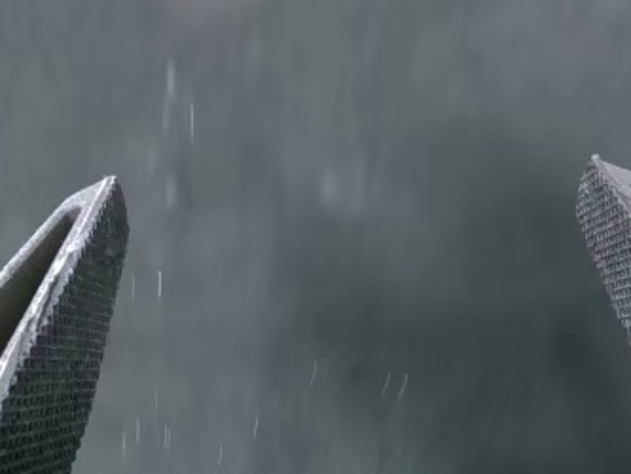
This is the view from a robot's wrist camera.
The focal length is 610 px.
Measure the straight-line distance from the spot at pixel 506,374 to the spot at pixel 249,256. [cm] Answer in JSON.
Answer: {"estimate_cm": 10}
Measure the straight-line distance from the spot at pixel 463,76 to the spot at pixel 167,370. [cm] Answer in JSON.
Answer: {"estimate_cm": 17}
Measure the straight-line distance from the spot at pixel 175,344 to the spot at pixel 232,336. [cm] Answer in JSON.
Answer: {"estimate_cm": 2}
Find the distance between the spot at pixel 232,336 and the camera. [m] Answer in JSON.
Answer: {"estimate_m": 0.23}
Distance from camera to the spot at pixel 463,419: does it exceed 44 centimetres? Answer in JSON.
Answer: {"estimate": false}
